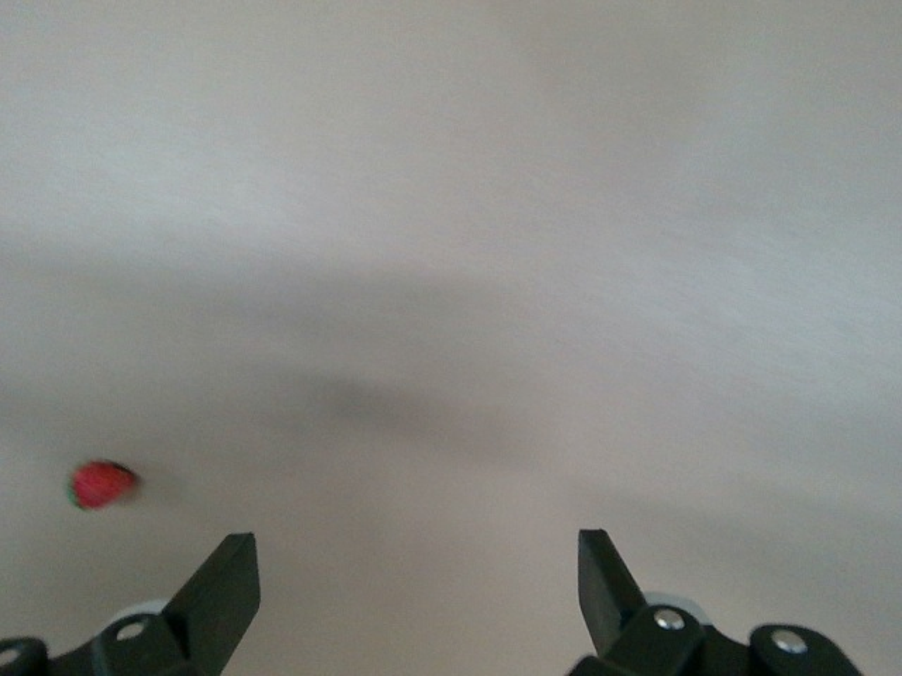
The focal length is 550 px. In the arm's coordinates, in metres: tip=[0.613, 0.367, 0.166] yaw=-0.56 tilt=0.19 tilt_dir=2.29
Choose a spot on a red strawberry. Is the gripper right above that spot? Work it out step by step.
Red strawberry: pixel (99, 482)
Where the gripper would land: (481, 425)
Error right in the picture ~ -0.244 m
Error up in the picture ~ -0.041 m
Picture right, in the arm's axes = (cos(yaw), sin(yaw)) = (cos(-0.56), sin(-0.56)) = (0.847, -0.531)
Picture up, in the arm's axes = (-sin(yaw), cos(yaw)) = (0.531, 0.847)
Move = error right * picture right + error up * picture up = -0.244 * (0.847, -0.531) + (-0.041) * (0.531, 0.847) = (-0.228, 0.095) m
New position = tip + move = (0.613, 0.367) + (-0.228, 0.095) = (0.385, 0.462) m
Length of the move = sqrt((-0.228)**2 + 0.095**2) = 0.247 m
Lined up (within 0.02 m)? 0.247 >= 0.02, so no
